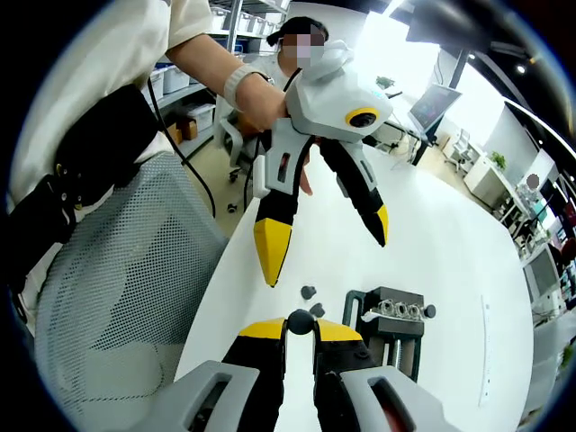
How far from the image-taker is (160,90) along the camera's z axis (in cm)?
78.0

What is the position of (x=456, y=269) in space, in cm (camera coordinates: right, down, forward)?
(35.4, 9.2, 30.5)

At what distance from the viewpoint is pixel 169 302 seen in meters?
0.196

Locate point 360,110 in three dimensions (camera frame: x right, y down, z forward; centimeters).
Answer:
(4.7, -8.7, 11.6)

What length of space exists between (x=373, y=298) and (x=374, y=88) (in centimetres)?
23.2

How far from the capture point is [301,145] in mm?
146

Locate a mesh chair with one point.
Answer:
(117, 298)

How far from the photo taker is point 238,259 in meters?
0.253

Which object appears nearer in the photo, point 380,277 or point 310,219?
point 380,277

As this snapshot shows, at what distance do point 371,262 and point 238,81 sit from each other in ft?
1.015

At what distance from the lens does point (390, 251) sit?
305 mm

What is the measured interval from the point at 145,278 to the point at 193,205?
0.367 ft

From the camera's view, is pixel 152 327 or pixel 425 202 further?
pixel 425 202

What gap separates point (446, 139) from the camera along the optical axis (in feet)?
9.528

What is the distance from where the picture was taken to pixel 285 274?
251 mm

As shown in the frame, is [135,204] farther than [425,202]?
No

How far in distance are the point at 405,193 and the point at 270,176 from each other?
0.425 meters

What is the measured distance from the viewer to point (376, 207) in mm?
190
